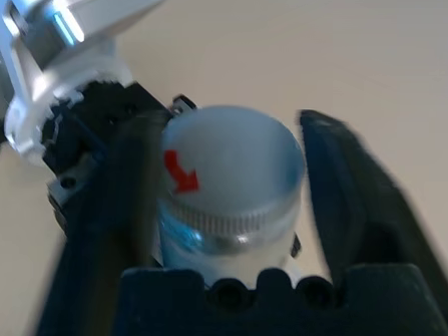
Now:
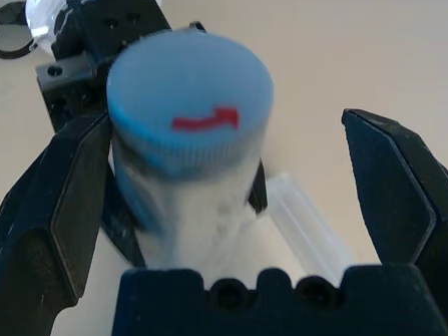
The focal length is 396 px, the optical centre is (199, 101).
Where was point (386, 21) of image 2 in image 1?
[337, 70]
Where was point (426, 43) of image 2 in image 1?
[376, 88]
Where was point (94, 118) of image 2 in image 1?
on the gripper
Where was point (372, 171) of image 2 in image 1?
on the gripper
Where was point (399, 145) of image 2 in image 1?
on the gripper
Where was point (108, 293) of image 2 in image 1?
out of view
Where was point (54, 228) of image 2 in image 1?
on the gripper
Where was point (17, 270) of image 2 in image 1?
on the gripper
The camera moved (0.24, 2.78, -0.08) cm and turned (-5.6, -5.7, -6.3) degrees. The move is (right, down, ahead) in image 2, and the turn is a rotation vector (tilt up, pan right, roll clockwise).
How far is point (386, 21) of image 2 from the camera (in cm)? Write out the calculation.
Same point in image 1: (337, 70)
Lens distortion: small
With the camera's turn undone = (337, 70) rotated by (5.6, 5.7, 6.3) degrees = (390, 47)
Parallax in y = 47 - 21 = 26 px
Pixels from centre = 47 - 101 = -54 px
Depth = (focal length * move down - pixels from centre * move ahead) / parallax = (396 * 2.78 - (-54) * (-0.08)) / 26 = (1100.88 - 4.32) / 26 = 1096.56 / 26 = 42.2 cm
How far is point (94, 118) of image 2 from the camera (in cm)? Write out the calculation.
Same point in image 1: it moves with the camera, so can't triangulate
Depth: about 11.3 cm
